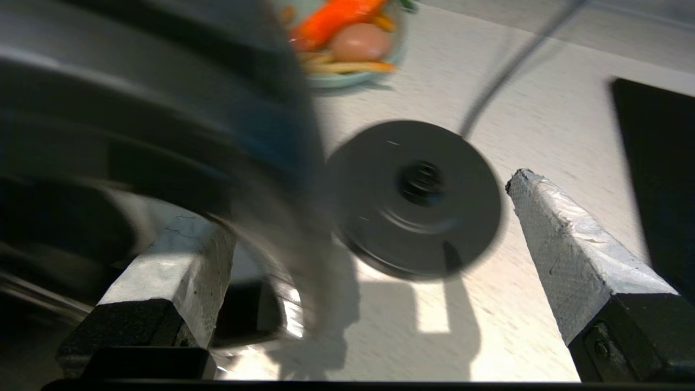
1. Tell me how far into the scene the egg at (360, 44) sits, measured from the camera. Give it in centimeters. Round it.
Roughly 33 cm from the viewpoint.
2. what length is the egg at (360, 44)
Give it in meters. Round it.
Best guess, 0.06 m.
